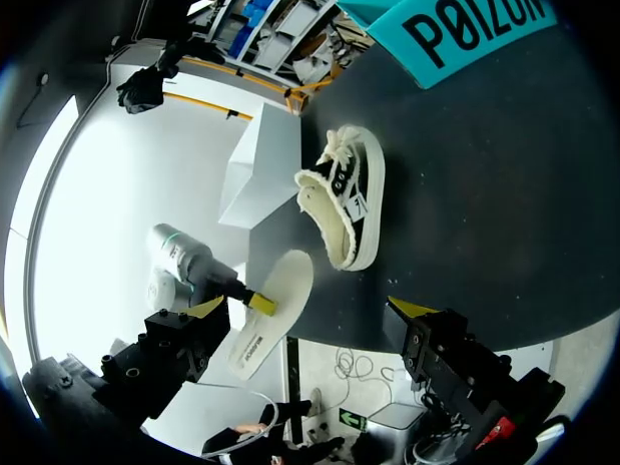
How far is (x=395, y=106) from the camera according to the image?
32.0 cm

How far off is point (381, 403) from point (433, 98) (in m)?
1.453

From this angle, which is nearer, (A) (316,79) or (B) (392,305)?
(B) (392,305)

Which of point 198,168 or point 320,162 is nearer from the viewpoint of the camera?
point 320,162

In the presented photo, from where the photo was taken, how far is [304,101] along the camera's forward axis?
2.043 m

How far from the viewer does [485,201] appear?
0.188m

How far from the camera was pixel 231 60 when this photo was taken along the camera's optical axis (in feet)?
5.250

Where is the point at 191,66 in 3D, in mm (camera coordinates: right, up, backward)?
(-1226, 1714, -1426)

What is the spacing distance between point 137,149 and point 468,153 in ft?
6.760

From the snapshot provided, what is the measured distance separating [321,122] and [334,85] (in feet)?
0.431

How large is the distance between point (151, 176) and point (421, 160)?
1810 mm

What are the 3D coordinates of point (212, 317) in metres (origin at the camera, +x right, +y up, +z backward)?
(-0.048, -0.042, -0.091)

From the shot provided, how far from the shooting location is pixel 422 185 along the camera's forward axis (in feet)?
0.885

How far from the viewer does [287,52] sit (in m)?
1.616

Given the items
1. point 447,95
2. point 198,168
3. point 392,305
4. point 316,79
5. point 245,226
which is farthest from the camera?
point 316,79

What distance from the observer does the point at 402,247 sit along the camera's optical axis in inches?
11.28

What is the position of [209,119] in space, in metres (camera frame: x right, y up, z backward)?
(-0.961, 1.078, -1.663)

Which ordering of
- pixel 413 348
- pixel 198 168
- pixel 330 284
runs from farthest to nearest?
1. pixel 198 168
2. pixel 330 284
3. pixel 413 348

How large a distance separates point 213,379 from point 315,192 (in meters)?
1.767

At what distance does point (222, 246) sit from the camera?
1579 millimetres

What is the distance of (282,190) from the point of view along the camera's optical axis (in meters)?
0.557

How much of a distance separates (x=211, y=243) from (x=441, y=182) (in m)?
1.619

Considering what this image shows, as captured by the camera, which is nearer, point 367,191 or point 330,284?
point 367,191
